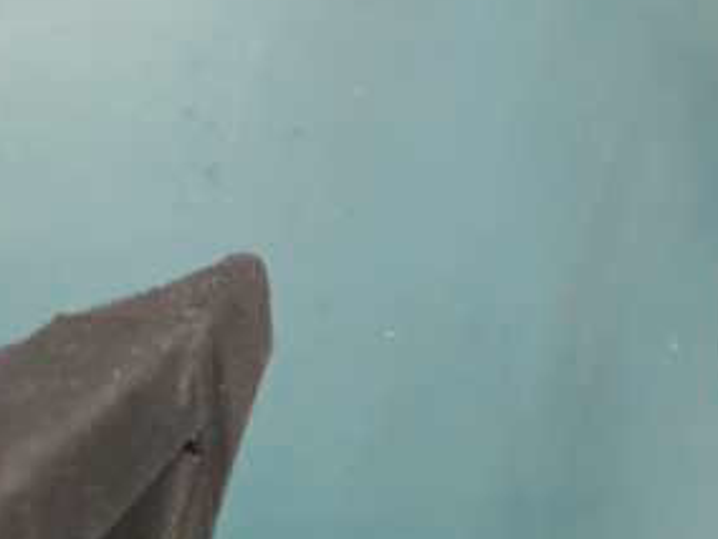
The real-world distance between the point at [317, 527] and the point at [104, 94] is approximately 92 millimetres.
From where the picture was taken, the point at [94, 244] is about 278 millimetres away.
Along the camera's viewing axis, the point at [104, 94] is 294 millimetres out.
